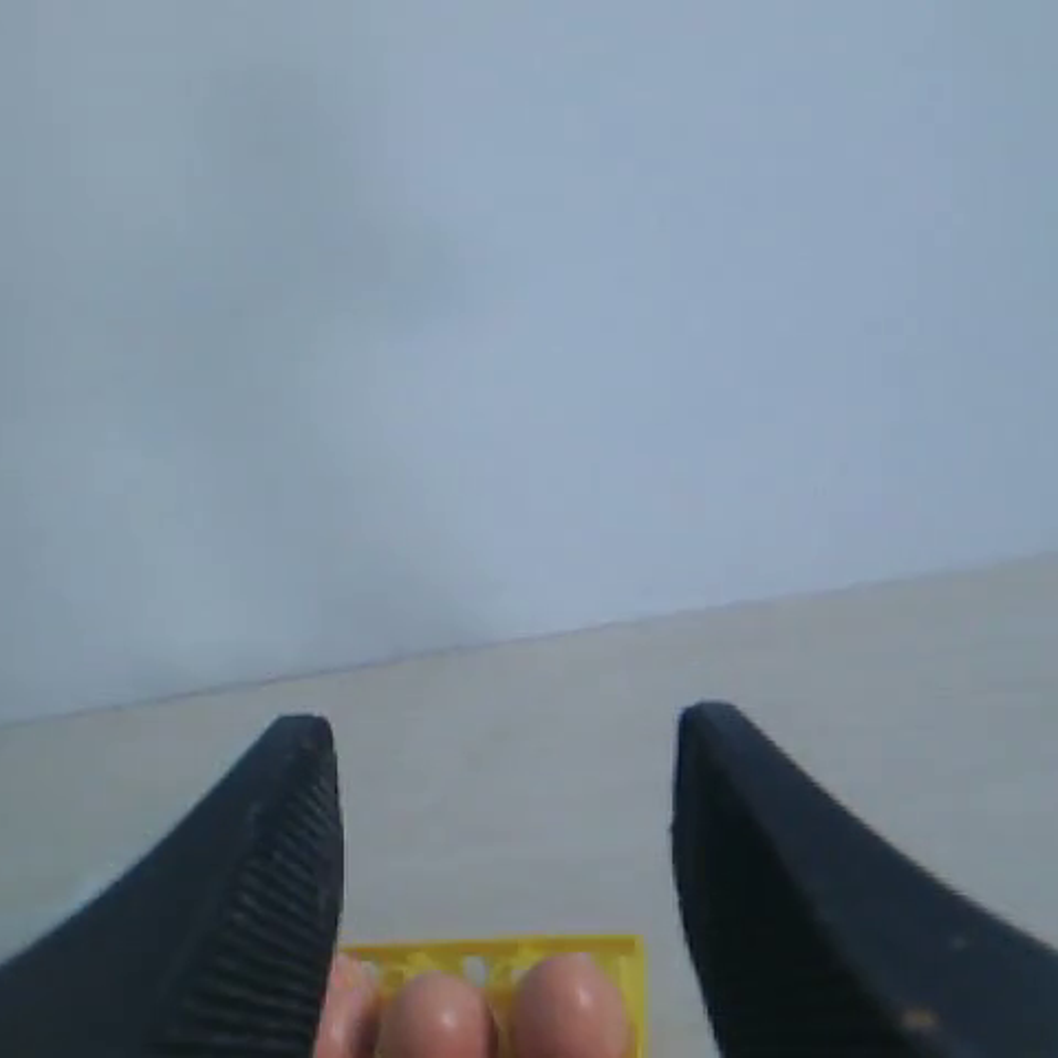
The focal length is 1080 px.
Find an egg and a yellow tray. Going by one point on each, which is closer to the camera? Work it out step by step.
Egg: pixel (569, 1008), depth ≈ 38.5 cm
Yellow tray: pixel (497, 959), depth ≈ 44.2 cm
Compare the depths: 38.5 < 44.2
Closer to the camera: egg
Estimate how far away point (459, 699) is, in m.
0.65
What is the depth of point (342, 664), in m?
0.70
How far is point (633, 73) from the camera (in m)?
0.50
